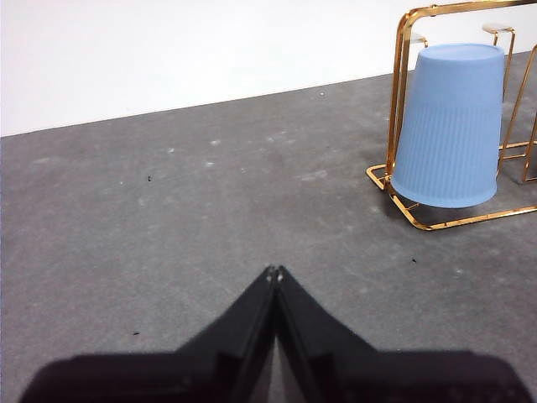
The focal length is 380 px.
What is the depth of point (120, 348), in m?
0.260
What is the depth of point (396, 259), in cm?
31.2
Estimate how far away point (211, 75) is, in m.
0.691
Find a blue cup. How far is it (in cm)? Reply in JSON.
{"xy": [446, 161], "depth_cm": 28.4}
